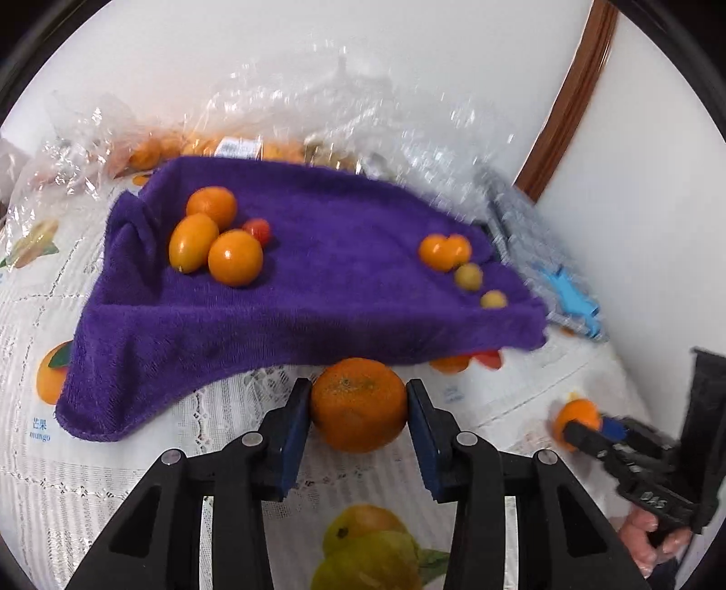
direct distance point [191, 299]–the purple towel at pixel [318, 291] (inches):
3
the mandarin at pixel [359, 406] depth (from camera) (inches):
4
point [191, 299] distance from viewpoint (inches):
6
